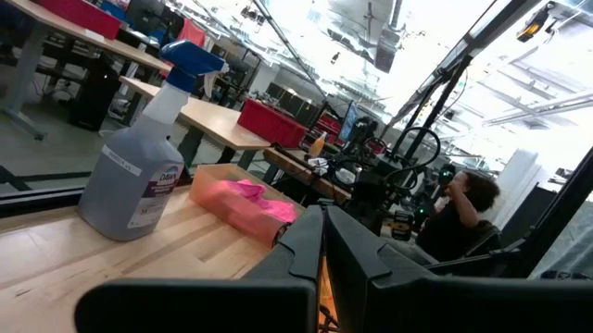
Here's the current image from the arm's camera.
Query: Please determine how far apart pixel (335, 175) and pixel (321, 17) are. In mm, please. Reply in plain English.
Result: Between pixel (335, 175) and pixel (321, 17), the distance is 4356 millimetres.
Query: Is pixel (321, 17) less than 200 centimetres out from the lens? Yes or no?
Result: No.
